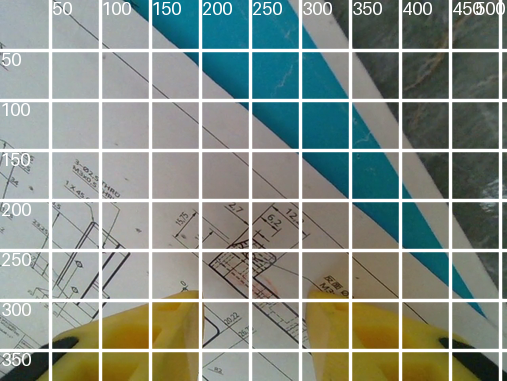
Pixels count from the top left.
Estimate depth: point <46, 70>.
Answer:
8.6 cm
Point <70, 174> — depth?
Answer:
10.0 cm
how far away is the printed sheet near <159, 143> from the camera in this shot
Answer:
8.4 cm
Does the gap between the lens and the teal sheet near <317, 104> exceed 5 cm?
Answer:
Yes
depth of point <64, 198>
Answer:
10.6 cm
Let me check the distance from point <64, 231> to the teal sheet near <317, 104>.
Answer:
10.2 cm
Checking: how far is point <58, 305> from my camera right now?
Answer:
13.6 cm
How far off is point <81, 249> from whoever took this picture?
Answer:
11.4 cm
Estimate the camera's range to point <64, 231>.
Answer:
11.3 cm
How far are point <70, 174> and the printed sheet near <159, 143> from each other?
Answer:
3.9 cm
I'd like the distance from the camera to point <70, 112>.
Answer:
8.9 cm
